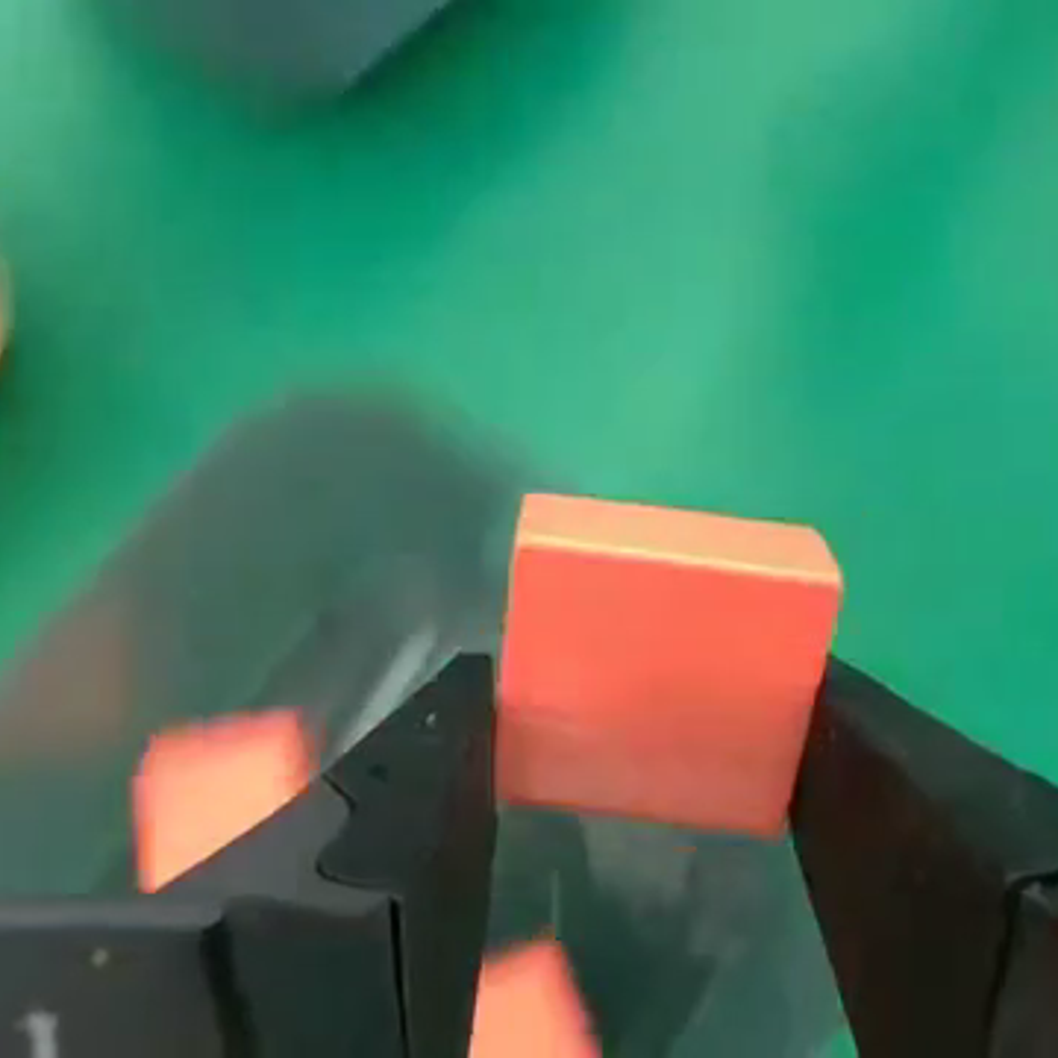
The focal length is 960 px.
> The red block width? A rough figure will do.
3 centimeters
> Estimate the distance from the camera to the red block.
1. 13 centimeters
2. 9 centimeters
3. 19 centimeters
2
